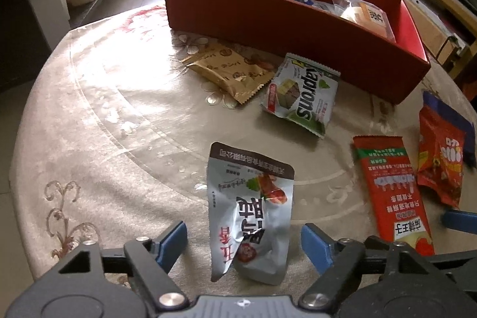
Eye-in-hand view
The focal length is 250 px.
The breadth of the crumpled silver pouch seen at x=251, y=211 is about 5.3 centimeters.
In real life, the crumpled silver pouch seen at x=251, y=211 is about 8.1 centimeters long.
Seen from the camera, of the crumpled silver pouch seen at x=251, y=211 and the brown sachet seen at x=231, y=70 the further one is the brown sachet.
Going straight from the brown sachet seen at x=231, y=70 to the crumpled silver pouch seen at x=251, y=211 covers 13.0 centimeters.
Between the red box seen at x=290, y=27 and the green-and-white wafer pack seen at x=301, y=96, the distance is 7.5 centimeters.
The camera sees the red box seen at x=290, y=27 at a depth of 20.0 centimeters.
